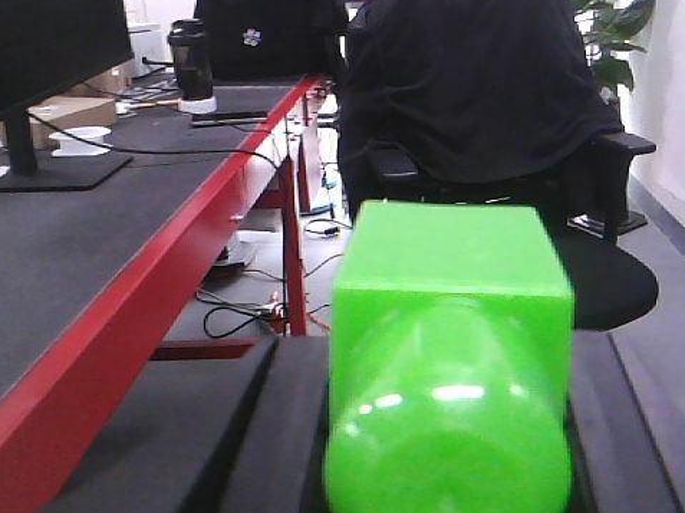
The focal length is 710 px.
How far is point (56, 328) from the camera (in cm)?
72.5
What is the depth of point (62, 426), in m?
0.64
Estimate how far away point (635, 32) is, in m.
2.75
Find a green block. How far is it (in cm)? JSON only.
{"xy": [448, 460], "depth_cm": 7.7}
